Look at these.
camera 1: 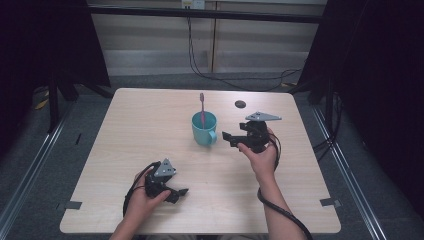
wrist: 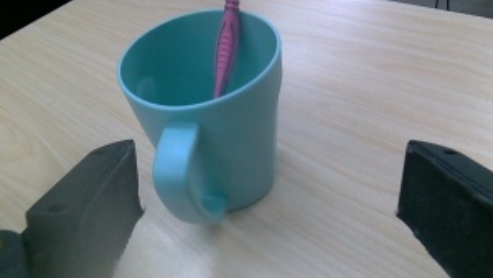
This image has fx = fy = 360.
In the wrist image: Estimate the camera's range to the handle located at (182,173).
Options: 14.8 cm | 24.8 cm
14.8 cm

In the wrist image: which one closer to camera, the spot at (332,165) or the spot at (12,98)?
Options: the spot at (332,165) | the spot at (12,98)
the spot at (332,165)

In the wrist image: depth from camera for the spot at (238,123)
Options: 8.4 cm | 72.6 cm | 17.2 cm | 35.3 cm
17.2 cm

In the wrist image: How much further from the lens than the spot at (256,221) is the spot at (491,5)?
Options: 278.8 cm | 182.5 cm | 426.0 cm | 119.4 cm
119.4 cm

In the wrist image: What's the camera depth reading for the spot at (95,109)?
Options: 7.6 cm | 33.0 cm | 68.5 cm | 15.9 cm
33.0 cm

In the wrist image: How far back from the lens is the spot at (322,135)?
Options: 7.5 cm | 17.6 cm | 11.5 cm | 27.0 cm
27.0 cm

